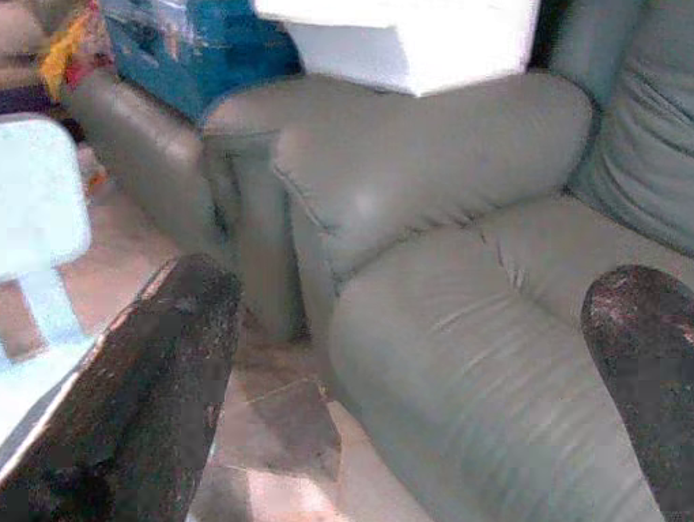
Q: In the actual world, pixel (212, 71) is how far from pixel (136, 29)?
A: ~0.295 metres
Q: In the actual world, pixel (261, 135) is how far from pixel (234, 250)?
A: ~0.320 metres
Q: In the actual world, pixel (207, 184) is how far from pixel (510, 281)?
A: ~0.549 metres
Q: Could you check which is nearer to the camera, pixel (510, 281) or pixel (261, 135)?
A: Pixel (510, 281)
